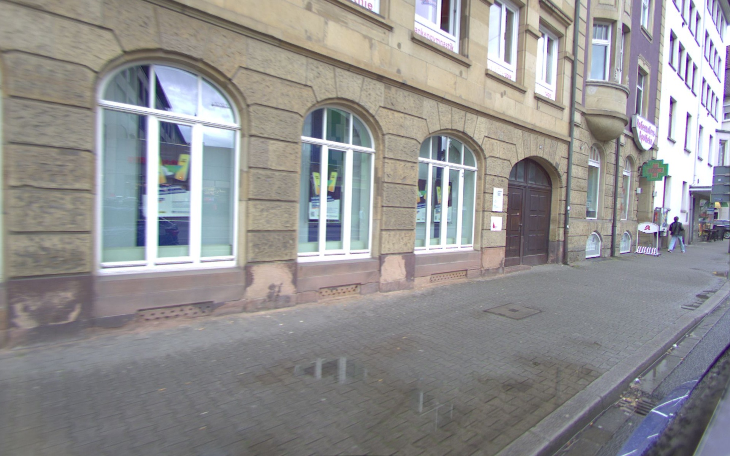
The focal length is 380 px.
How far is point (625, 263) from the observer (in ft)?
37.1

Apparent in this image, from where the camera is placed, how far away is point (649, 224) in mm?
14918

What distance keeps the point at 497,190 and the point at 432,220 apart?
5.40 ft

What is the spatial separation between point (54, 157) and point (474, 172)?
724 cm

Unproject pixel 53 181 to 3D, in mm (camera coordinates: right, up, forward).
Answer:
(-2844, 373, 3502)

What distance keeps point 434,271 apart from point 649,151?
1425cm

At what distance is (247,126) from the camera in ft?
15.5

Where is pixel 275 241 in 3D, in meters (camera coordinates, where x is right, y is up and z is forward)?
(-1.11, -0.22, 4.94)

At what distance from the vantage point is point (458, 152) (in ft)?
27.7

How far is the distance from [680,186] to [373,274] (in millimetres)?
21277

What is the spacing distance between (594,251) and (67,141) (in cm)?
1382

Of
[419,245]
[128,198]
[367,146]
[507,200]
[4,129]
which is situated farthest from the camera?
[507,200]

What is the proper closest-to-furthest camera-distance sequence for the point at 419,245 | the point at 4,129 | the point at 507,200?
the point at 4,129, the point at 419,245, the point at 507,200

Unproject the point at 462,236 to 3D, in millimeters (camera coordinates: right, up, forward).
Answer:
(2239, -263, 8233)

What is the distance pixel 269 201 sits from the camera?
16.0ft

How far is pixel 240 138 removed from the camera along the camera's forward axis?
484cm

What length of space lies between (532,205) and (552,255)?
1795 millimetres

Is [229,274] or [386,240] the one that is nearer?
[229,274]

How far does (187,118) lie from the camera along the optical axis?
14.4ft

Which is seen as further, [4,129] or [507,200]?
[507,200]

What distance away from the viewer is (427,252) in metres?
7.22

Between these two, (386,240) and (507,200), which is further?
(507,200)

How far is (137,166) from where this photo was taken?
4448 millimetres
